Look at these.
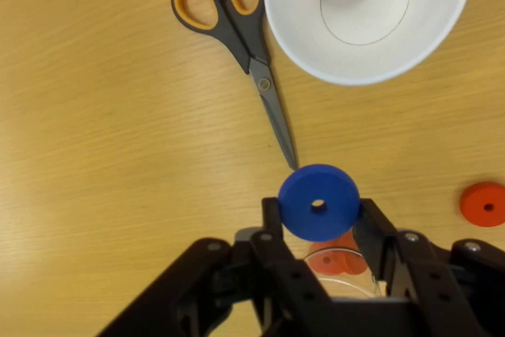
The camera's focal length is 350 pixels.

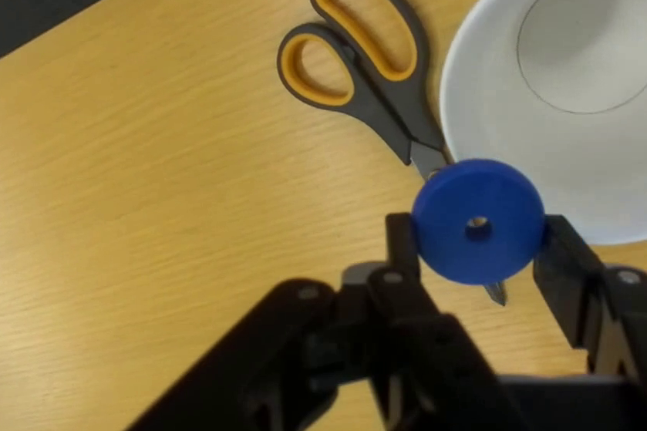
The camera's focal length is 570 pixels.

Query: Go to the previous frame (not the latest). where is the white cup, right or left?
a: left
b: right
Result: b
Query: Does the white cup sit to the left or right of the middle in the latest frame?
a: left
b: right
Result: b
